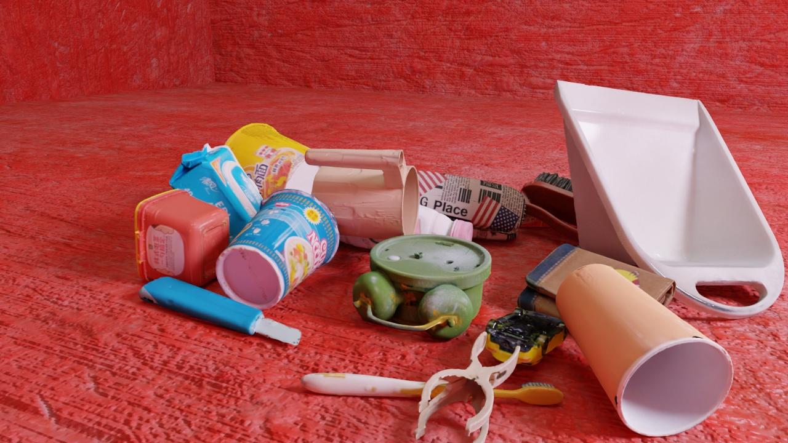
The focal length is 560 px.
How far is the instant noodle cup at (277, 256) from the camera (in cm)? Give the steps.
Edges: (224, 292), (328, 209)
Real size parallel to the image plane ≈ 13.5 cm
Size in pixels = √((328 − 224)² + (292 − 209)²) = 133 px
Distance = focal length × real size ÷ size in pixels = 560 × 13.5 ÷ 133 = 56.8 cm
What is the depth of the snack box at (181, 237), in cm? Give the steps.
Edges: (181, 189), (181, 280)
Real size parallel to the image plane ≈ 9.6 cm
Size in pixels = 280 − 189 = 91 px
Distance = focal length × real size ÷ size in pixels = 560 × 9.6 ÷ 91 = 59.1 cm
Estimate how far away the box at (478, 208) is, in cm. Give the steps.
Edges: (420, 198), (524, 217)
Real size parallel to the image plane ≈ 13.8 cm
Size in pixels = √((524 − 420)² + (217 − 198)²) = 106 px
Distance = focal length × real size ÷ size in pixels = 560 × 13.8 ÷ 106 = 72.9 cm
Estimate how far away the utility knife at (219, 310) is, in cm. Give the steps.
Edges: (144, 285), (300, 337)
Real size parallel to the image plane ≈ 15.2 cm
Size in pixels = √((300 − 144)² + (337 − 285)²) = 164 px
Distance = focal length × real size ÷ size in pixels = 560 × 15.2 ÷ 164 = 51.9 cm
